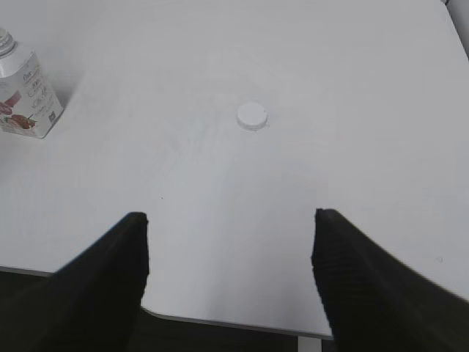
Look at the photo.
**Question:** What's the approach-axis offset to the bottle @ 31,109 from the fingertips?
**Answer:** 12.0 in along the approach axis.

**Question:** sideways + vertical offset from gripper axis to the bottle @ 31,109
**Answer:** You'd move 8.7 in left and 1.6 in down.

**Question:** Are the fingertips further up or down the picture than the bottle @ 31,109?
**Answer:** In the picture, the fingertips appear further down.

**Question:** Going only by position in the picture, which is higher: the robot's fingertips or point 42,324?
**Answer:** In the picture, the robot's fingertips appear higher than point 42,324.

